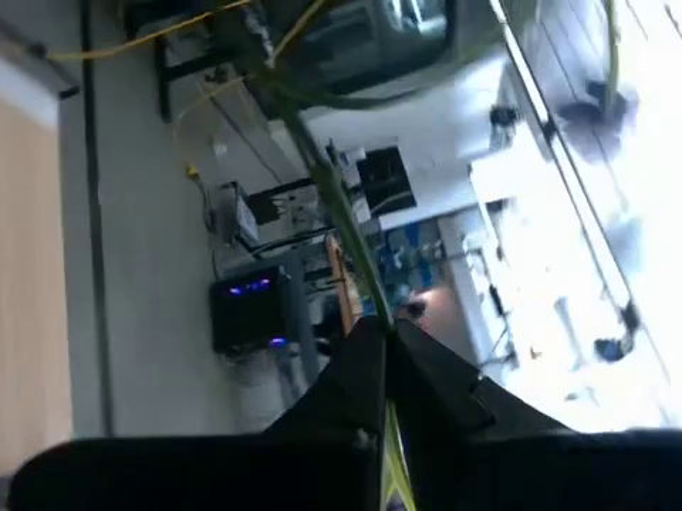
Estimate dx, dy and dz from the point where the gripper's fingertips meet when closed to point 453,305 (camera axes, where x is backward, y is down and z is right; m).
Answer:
(-4.013, 0.436, 1.006)

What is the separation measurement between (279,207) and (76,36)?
170.0 centimetres

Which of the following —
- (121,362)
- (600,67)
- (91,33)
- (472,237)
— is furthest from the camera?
(472,237)

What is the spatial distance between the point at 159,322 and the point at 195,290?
48.1 centimetres

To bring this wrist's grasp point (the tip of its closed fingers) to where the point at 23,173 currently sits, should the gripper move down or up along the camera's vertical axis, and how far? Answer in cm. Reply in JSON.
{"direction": "up", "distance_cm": 9.9}

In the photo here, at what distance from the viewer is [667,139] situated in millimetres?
2679

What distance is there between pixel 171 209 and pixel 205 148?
0.929 meters

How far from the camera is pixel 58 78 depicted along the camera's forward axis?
2.154 meters

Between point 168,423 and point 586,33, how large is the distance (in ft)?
12.080

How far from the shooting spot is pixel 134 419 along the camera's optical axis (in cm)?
203.5

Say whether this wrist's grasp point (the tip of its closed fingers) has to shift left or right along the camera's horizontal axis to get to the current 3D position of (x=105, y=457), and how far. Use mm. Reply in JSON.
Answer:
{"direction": "left", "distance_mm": 31}

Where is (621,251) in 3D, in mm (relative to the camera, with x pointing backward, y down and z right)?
(-3210, -25, 1996)

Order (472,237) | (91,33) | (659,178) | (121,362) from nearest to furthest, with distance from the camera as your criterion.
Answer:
(121,362)
(91,33)
(659,178)
(472,237)

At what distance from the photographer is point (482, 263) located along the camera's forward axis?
420.2 cm

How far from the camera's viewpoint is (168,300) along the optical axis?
256.5 cm

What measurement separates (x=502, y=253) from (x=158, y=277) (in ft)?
9.874

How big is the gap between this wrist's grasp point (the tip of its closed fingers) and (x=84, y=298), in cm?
215.1

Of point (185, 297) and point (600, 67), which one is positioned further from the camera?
point (600, 67)

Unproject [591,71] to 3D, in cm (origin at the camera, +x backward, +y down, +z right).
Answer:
(-324.4, -132.3, 180.3)

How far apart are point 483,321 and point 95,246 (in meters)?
3.177

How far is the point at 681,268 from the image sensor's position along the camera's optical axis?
270.6 cm

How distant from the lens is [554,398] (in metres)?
3.901

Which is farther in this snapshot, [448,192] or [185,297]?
[448,192]

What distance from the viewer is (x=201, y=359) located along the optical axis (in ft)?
8.926

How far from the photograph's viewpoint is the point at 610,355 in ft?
11.344

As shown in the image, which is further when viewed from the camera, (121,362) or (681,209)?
(681,209)

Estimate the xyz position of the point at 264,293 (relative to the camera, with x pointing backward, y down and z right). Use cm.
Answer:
(-284.6, 23.2, -46.7)
